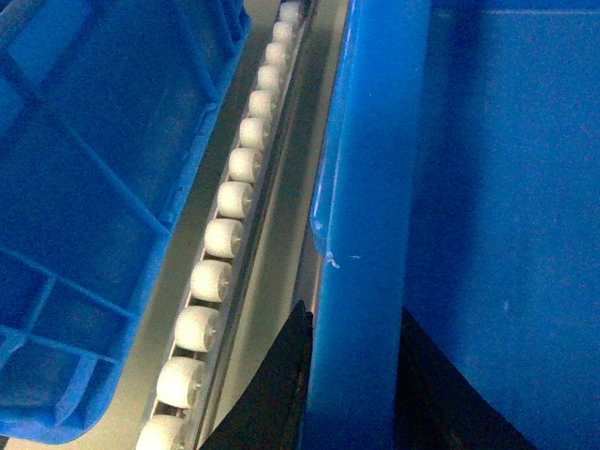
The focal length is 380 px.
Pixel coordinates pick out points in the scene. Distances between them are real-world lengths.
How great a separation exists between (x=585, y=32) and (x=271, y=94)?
0.243m

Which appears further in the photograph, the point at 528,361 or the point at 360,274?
the point at 528,361

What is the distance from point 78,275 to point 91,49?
11.7cm

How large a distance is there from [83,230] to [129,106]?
0.266 feet

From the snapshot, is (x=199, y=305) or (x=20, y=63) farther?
(x=199, y=305)

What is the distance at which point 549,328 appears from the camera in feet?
0.678

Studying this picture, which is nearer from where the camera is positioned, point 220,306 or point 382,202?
point 382,202

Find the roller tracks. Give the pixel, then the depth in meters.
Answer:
(218,254), 0.286 meters

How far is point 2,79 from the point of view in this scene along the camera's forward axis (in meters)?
0.150

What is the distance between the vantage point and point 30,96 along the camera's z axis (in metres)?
0.161

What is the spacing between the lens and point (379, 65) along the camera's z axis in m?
0.079

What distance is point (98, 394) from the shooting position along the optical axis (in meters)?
0.227

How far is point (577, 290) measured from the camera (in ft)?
0.714

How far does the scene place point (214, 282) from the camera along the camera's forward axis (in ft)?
0.886

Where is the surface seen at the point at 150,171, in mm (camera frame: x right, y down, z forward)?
(-109, -43, 260)

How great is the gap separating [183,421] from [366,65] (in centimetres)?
23.5

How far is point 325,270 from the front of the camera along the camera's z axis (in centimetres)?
6.9

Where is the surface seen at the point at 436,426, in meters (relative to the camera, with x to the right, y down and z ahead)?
(0.022, 0.033, 0.064)
